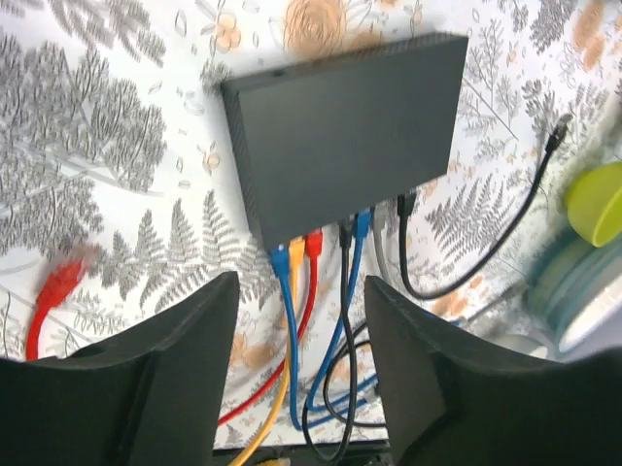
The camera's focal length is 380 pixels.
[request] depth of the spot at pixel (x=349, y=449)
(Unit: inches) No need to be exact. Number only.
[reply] 22
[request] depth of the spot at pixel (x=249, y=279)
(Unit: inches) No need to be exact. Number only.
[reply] 11
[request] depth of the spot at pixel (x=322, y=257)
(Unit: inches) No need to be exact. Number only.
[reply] 12
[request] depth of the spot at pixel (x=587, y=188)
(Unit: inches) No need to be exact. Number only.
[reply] 18
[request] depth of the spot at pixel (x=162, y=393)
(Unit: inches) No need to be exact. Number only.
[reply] 3
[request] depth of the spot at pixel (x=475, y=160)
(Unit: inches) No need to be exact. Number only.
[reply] 14
